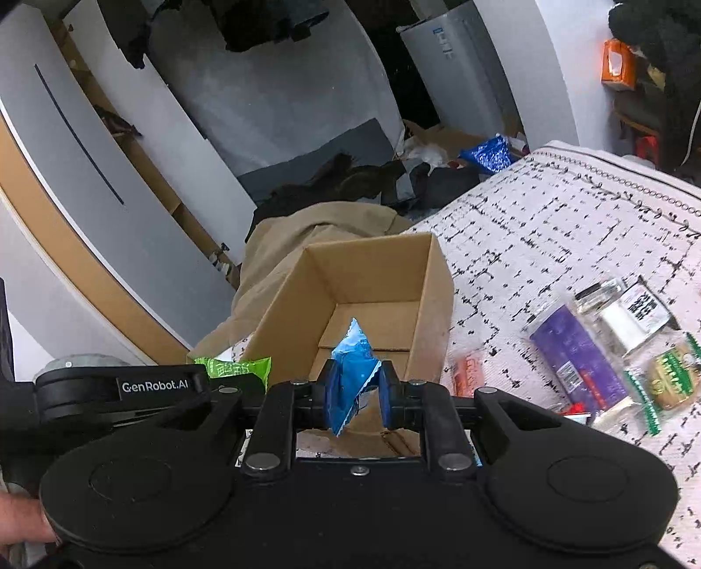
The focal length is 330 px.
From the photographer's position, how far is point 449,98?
1285mm

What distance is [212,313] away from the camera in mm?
1216

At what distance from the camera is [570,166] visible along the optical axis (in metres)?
0.389

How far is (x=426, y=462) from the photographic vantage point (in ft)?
0.188

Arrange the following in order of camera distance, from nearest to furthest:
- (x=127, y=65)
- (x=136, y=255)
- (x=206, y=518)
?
(x=206, y=518) → (x=136, y=255) → (x=127, y=65)

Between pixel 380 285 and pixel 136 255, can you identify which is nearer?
pixel 380 285

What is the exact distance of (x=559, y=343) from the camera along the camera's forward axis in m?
0.226

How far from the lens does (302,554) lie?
0.111ft

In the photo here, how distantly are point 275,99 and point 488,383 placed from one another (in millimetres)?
1781

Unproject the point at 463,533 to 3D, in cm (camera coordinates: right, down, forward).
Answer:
(1.6, 3.8, 3.7)

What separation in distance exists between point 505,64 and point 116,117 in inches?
70.38

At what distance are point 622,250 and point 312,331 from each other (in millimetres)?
364

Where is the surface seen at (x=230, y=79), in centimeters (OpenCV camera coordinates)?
(-69.3, -110.4, 139.1)

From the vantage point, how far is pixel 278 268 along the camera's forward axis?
0.710 m

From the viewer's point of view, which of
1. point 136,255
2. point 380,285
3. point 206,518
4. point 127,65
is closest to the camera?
point 206,518

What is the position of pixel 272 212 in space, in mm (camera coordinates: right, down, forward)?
(-429, -363, 1547)

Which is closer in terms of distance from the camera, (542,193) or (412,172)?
(542,193)

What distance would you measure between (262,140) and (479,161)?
120.2cm

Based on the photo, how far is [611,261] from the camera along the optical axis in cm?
26.9

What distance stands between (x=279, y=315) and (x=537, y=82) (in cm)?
87.7

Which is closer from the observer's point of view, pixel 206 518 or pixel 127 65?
pixel 206 518

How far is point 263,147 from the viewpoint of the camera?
167.0 centimetres

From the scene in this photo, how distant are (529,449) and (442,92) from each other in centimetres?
160.2
